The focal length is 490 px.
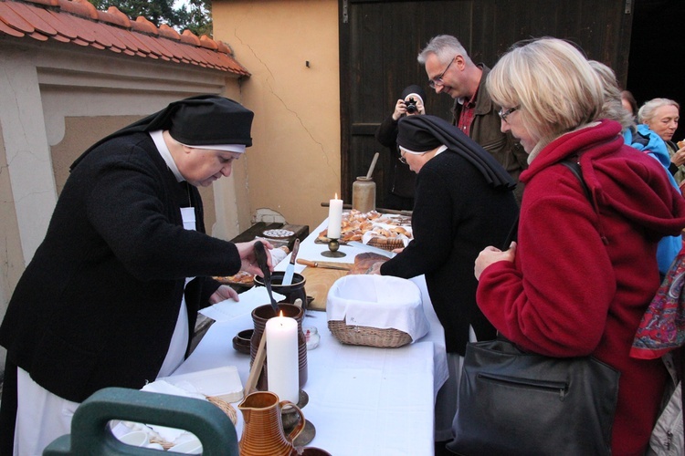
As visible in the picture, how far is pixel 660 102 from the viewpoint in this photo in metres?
4.02

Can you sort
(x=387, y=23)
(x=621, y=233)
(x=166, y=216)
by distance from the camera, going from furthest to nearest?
(x=387, y=23) > (x=166, y=216) > (x=621, y=233)

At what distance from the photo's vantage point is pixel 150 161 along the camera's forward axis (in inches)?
57.5

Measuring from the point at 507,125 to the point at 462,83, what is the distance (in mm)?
2088

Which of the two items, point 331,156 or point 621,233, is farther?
point 331,156

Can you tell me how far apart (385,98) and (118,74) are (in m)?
2.75

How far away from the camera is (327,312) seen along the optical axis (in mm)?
1715

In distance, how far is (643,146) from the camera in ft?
8.13

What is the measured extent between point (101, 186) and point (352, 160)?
4430 millimetres

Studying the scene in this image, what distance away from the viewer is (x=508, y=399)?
1362 millimetres

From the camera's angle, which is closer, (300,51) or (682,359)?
(682,359)

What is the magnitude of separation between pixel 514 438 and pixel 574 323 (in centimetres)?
40

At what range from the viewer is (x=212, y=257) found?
4.68 feet

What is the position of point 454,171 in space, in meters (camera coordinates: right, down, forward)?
(0.46, -0.24, 2.04)

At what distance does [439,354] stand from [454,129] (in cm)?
101

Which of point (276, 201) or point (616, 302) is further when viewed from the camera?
point (276, 201)

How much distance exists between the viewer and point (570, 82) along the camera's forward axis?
4.23 feet

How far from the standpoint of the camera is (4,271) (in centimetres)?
269

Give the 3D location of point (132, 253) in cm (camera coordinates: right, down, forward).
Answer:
(-55, 7, 128)

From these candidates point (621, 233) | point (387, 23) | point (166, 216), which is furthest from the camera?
point (387, 23)

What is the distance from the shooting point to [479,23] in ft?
16.6

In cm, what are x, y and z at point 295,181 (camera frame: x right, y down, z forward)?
(-57, -56, 600)

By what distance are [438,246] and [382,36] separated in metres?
3.85
